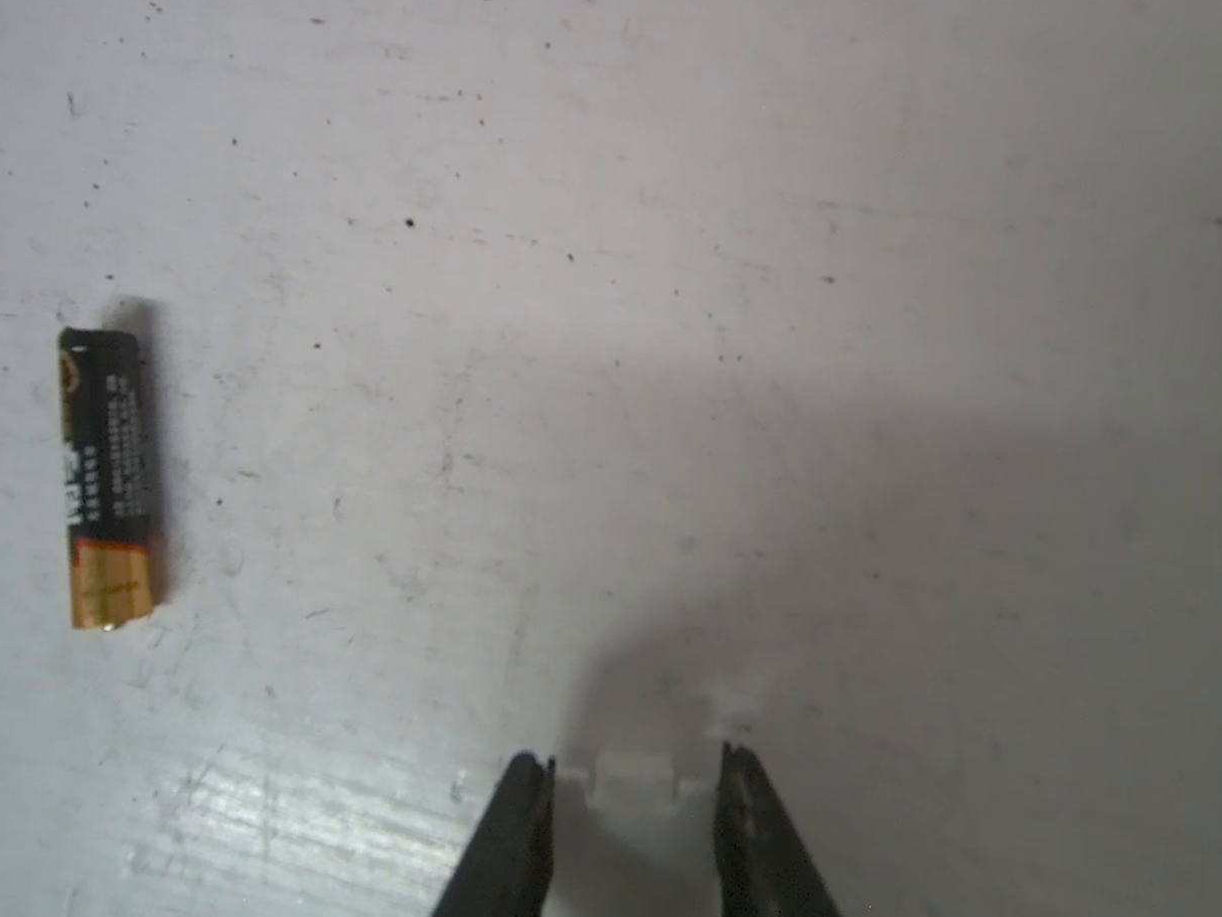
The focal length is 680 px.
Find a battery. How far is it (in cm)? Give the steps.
Location: (104, 422)
Endpoints: (99, 331), (115, 627)
Span in the image = √((115 − 99)² + (627 − 331)²) = 296 px
True span ≈ 4.2 cm
Distance from the camera = focal length × true span ÷ span in the image = 680 × 4.2 ÷ 296 = 9.6 cm
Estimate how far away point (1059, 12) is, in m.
0.11
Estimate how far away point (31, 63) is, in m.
0.12
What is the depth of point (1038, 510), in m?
0.10
